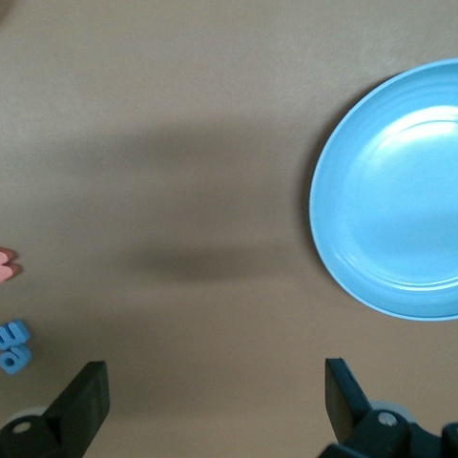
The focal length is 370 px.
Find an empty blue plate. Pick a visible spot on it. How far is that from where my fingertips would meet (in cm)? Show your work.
Where the fingertips would meet: at (217, 364), depth ≈ 16.4 cm
Empty blue plate: at (434, 186), depth ≈ 28.8 cm
Forward = object depth - fingertip depth = 28.8 - 16.4 = 12.4 cm
Right of the fingertips ≈ 16.2 cm
Down from the fingertips ≈ -9.4 cm
Total distance = √(forward² + right² + down²) = √(12.4² + 16.2² + (-9.4)²) = 22.5 cm
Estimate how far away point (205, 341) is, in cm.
35.2
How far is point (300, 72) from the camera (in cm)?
27.6
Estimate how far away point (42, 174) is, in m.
0.315
